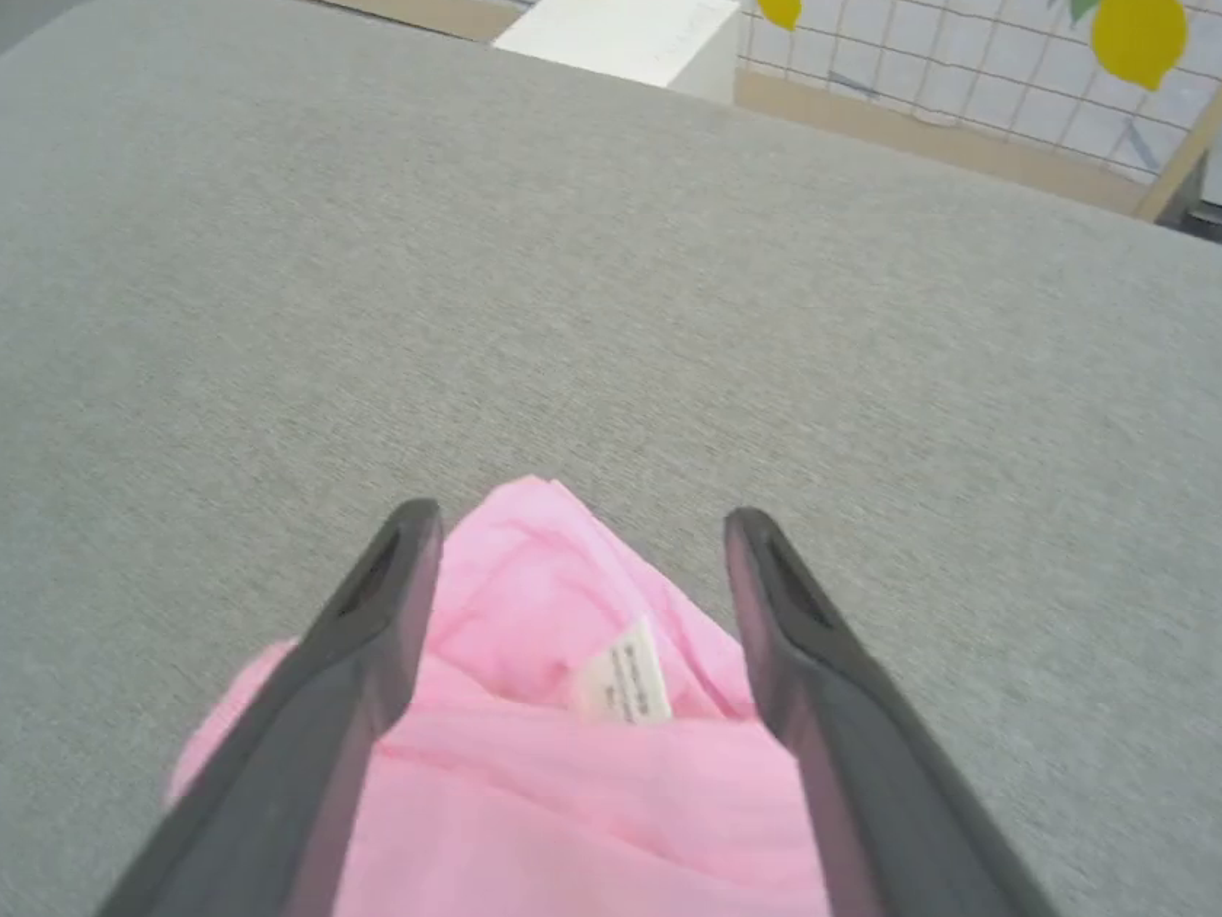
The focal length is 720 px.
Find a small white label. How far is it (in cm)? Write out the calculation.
Pixel: (620, 676)
Edges: (572, 686), (659, 667)
Size in the image = √((659 - 572)² + (686 - 667)²) = 89 px
Real size ≈ 2.5 cm
Distance from the camera = focal length × real size / size in the image = 720 × 2.5 / 89 = 20.2 cm
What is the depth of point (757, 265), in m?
0.275
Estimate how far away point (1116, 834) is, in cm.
17.7
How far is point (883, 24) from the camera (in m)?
0.635
